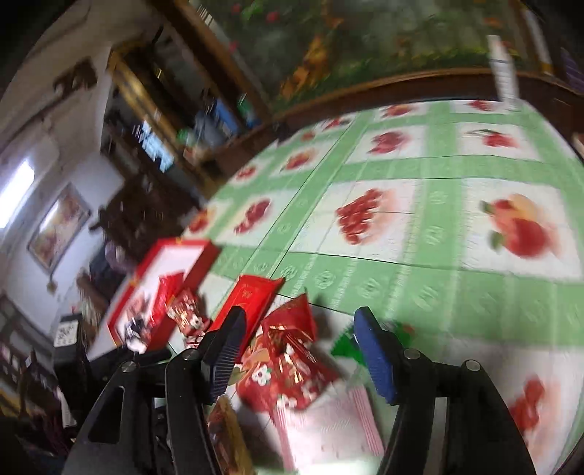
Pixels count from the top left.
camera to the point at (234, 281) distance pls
302 millimeters
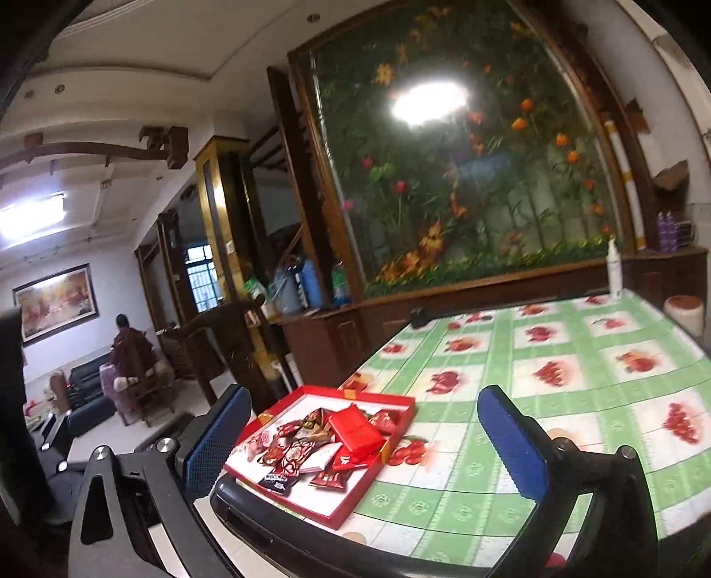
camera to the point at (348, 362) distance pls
1835 millimeters
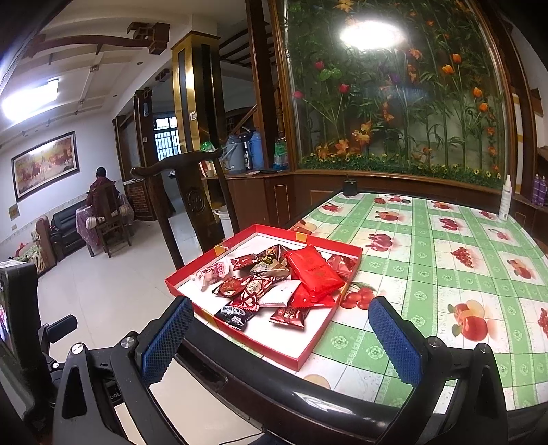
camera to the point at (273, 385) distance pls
185 millimeters
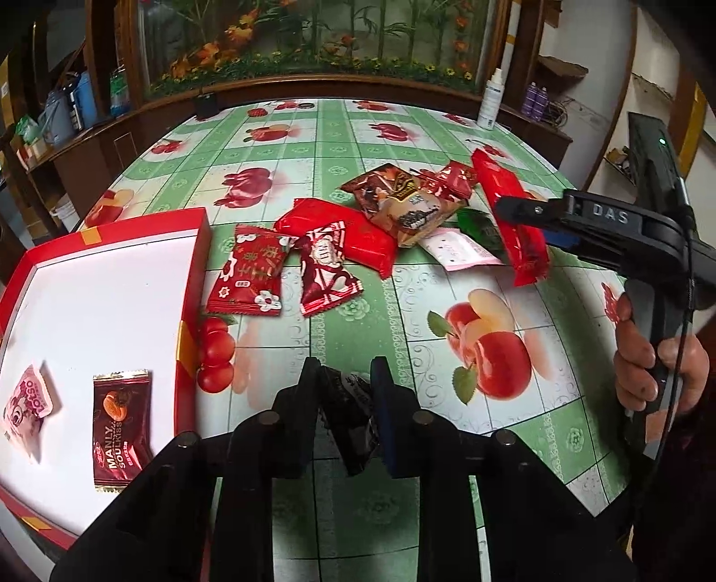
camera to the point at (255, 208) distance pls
254 millimeters
